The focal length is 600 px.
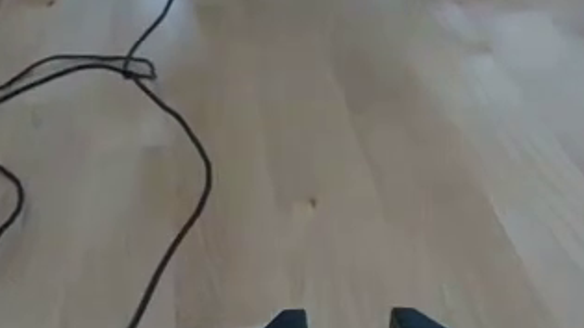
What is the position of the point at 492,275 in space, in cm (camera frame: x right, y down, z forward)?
(7.4, 4.1, 21.8)

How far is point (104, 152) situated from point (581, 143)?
0.730ft

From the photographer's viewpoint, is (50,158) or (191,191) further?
(50,158)

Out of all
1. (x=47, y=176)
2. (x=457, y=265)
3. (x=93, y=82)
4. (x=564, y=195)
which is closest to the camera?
(x=457, y=265)

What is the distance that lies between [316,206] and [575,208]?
0.105 metres

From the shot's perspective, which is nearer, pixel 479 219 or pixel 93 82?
pixel 479 219

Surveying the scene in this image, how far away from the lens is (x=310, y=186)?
0.265 m

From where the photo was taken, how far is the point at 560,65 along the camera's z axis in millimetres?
322

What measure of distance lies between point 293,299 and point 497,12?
0.798 feet

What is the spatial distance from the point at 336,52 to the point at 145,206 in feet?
0.490

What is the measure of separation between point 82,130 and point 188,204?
8.8 cm

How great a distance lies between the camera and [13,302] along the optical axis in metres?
0.226

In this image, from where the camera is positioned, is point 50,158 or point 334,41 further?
point 334,41

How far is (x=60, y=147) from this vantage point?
0.303 m

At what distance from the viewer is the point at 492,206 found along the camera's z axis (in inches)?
9.66

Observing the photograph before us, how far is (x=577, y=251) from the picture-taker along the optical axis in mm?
223

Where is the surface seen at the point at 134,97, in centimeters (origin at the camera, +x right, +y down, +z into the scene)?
(-8.6, -3.5, 33.2)

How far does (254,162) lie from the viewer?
0.280m

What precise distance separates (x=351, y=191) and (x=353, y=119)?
0.174ft

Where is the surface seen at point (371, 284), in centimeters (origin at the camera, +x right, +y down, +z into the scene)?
(2.9, 4.5, 22.0)

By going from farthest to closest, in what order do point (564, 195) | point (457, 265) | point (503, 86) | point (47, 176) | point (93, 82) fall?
point (93, 82)
point (503, 86)
point (47, 176)
point (564, 195)
point (457, 265)

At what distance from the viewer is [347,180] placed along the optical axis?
265mm

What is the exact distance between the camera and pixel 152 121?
31.3cm
